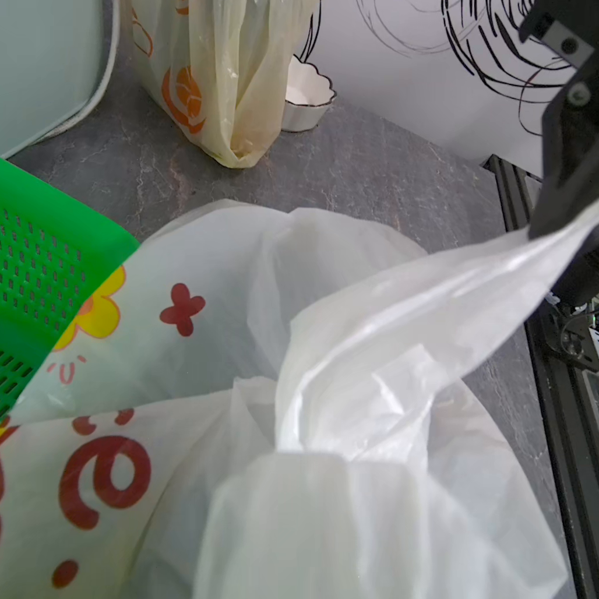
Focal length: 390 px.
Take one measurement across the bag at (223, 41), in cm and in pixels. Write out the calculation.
True span ≈ 16.5 cm
Endpoints: (126, 41), (298, 41)
Span in pixels = 298 − 126 = 172 px
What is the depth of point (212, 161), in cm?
42.7
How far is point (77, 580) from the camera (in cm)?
8.1
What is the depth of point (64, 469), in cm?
11.0
